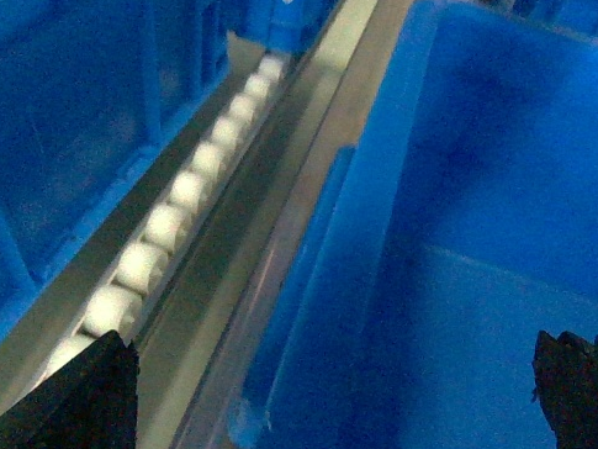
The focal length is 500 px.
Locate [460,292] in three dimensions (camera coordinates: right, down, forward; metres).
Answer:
(0.110, 0.047, 0.335)

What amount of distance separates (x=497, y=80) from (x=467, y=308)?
0.482ft

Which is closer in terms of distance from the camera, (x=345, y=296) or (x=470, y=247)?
(x=345, y=296)

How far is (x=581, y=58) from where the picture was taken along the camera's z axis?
9.69 inches

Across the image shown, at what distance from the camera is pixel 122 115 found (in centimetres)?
32.5

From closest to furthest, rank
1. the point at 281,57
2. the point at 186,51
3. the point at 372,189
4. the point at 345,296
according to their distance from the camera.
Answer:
the point at 345,296
the point at 372,189
the point at 186,51
the point at 281,57

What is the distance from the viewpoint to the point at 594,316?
1.117 ft

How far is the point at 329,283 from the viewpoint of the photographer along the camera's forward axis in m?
0.12

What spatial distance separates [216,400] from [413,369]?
12.4 cm

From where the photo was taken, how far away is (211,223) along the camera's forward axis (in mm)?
389

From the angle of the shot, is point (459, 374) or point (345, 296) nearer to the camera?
point (345, 296)

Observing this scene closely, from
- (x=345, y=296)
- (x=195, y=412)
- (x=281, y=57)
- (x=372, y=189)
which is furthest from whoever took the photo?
(x=281, y=57)

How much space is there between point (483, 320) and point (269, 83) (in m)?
0.32

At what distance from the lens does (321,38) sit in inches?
22.54

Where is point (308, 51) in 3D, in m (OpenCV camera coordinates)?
(0.011, -0.185, 0.536)

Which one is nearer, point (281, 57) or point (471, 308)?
point (471, 308)

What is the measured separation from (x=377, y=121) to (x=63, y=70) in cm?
16.5

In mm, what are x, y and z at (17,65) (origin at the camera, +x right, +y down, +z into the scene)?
(-120, -68, 214)

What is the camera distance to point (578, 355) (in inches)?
3.37

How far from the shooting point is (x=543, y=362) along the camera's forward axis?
0.10m

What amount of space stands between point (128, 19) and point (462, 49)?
0.612 ft

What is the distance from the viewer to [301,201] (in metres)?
0.35

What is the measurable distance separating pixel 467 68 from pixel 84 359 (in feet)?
0.80
